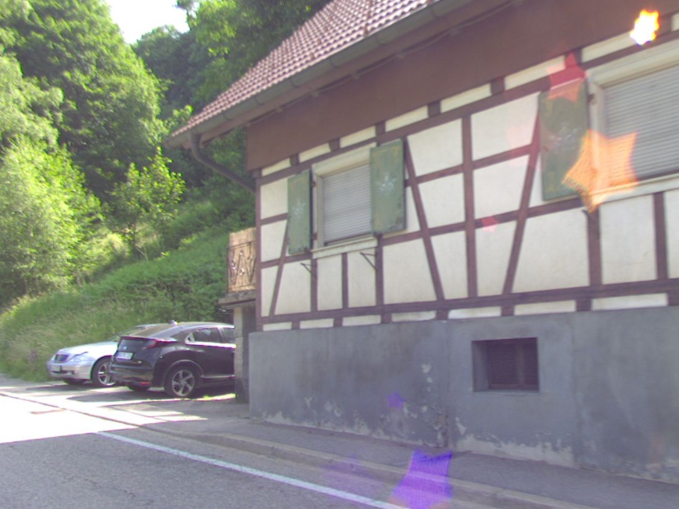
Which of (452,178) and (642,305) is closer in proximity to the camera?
(642,305)

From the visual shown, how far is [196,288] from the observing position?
68.2 feet

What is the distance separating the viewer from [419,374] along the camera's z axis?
22.6ft

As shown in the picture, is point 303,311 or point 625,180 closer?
point 625,180

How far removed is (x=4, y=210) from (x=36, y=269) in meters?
2.96

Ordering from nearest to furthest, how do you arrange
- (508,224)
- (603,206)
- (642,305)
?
1. (642,305)
2. (603,206)
3. (508,224)

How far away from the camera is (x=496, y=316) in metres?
6.25

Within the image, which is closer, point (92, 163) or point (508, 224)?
point (508, 224)

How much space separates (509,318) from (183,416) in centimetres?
730

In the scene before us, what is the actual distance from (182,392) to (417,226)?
762cm

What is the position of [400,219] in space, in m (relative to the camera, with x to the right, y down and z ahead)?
(0.70, -0.38, 7.35)

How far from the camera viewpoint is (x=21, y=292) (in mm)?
40132

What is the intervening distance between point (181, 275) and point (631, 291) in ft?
57.8

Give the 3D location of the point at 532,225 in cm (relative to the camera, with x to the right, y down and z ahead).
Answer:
(183, -28, 602)

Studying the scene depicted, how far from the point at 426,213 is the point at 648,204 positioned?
8.28 feet

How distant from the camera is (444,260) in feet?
22.6

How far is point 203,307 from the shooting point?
19450 millimetres

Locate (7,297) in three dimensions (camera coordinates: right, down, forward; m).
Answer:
(-16.78, 2.21, 36.13)

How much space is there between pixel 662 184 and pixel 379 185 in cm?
331

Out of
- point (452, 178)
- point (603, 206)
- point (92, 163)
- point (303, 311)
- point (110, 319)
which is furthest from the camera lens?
point (92, 163)

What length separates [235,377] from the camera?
13.3m

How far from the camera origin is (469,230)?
6.67 metres

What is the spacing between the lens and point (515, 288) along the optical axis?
6.08 metres
